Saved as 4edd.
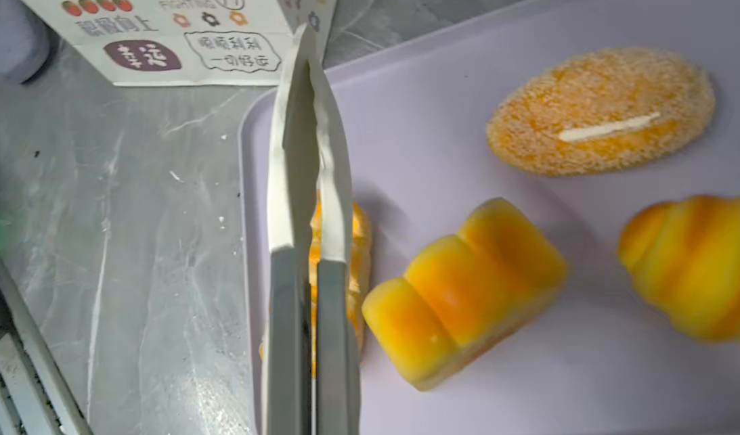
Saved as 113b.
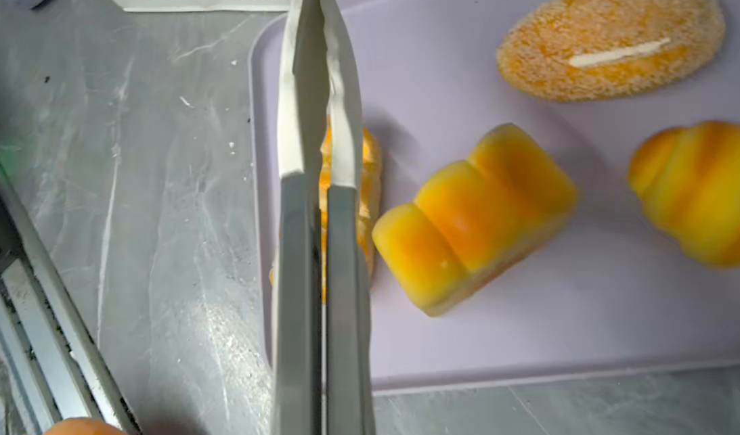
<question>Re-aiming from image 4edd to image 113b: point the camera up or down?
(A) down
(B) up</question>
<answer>(A) down</answer>
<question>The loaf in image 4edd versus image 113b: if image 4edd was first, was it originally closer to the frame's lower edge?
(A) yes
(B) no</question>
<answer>(A) yes</answer>
